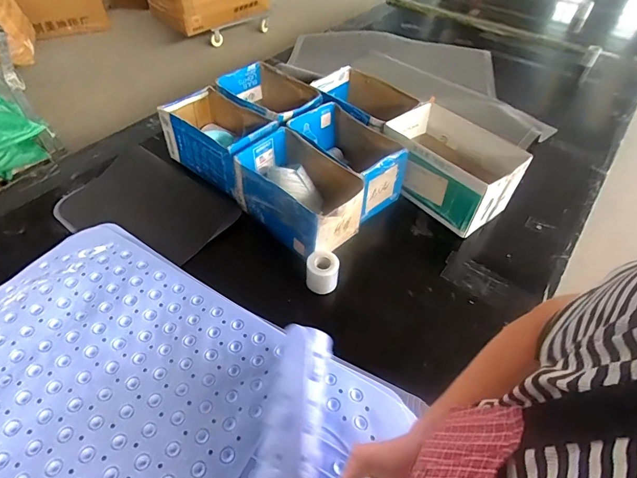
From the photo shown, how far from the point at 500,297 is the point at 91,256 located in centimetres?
86.4

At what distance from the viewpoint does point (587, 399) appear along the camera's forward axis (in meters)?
0.237

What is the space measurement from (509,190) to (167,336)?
783 mm

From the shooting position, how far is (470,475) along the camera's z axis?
277 millimetres

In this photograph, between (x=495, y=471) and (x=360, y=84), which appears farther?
(x=360, y=84)

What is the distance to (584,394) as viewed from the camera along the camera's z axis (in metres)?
0.239

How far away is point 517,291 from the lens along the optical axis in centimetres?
81.5

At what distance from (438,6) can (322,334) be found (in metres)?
2.224

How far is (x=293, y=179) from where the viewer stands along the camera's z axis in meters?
0.870

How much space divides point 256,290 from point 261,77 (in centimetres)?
68.5

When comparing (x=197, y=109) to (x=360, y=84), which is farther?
(x=360, y=84)

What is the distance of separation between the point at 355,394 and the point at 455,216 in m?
0.491

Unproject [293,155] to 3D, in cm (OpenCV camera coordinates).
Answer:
(-6.2, -20.8, 93.5)

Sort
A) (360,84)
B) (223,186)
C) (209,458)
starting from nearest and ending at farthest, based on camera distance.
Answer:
(209,458) < (223,186) < (360,84)

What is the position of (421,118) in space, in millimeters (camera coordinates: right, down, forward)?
(272, -319, 1007)

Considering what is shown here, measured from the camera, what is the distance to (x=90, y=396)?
60.1cm

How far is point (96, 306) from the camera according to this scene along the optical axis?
2.316ft

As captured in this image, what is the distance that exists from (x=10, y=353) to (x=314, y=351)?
1.728 ft

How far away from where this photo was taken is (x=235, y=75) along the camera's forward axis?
113.7 centimetres

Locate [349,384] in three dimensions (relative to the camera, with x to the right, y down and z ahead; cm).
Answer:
(5.2, 24.5, 63.7)

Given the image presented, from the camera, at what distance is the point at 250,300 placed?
3.010ft

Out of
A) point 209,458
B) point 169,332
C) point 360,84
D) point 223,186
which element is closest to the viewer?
point 209,458
